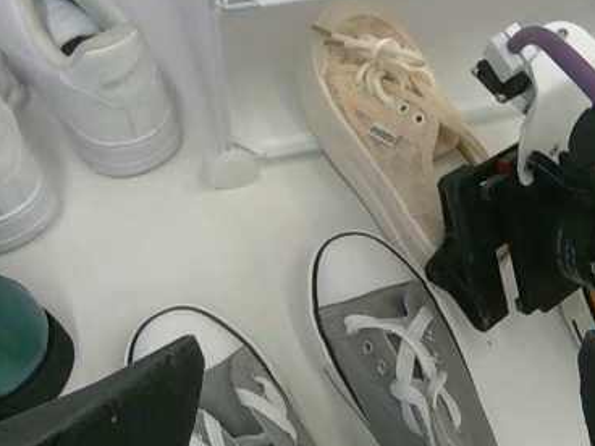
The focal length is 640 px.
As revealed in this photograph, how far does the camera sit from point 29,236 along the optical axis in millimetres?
462

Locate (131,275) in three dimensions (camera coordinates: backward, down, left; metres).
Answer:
(-0.456, 0.037, 0.112)

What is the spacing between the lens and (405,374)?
33.3 cm

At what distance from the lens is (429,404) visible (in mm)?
329

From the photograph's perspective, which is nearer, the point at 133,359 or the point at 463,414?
the point at 463,414

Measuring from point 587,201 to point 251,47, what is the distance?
34.4 cm

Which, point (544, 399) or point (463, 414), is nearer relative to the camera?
point (463, 414)

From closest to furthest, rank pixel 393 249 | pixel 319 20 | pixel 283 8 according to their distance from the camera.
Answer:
pixel 393 249 → pixel 319 20 → pixel 283 8

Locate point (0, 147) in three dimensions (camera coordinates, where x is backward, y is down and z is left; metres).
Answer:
(-0.406, -0.043, 0.173)

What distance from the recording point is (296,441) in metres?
0.33

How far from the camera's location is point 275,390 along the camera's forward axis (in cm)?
35.7

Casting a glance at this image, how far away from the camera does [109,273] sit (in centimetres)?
45.6

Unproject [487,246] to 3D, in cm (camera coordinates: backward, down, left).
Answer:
(-34.0, 1.3, -10.5)

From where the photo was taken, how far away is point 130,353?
0.39m

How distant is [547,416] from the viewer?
0.40 meters

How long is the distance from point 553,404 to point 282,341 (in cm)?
19.0

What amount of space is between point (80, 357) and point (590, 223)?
1.053 ft

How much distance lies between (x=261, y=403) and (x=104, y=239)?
193 millimetres

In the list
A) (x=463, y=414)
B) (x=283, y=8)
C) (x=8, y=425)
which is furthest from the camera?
(x=283, y=8)

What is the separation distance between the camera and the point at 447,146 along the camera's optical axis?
1.607 ft

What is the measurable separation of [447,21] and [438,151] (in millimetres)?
166

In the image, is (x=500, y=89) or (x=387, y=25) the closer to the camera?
(x=500, y=89)

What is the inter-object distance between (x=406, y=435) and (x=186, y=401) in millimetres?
219
